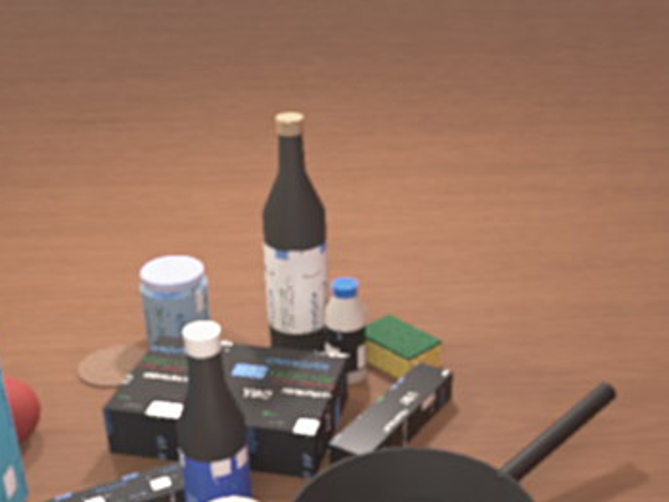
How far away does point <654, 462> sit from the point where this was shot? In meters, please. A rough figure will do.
0.98
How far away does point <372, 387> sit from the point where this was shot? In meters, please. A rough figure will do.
1.12
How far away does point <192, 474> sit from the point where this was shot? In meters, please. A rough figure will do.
0.83
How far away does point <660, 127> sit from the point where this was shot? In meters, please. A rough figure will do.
1.97
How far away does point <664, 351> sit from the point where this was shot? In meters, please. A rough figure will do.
1.18
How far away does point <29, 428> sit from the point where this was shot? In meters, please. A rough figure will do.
1.02
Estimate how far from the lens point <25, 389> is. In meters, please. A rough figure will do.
1.03
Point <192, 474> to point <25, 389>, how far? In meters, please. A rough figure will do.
0.29
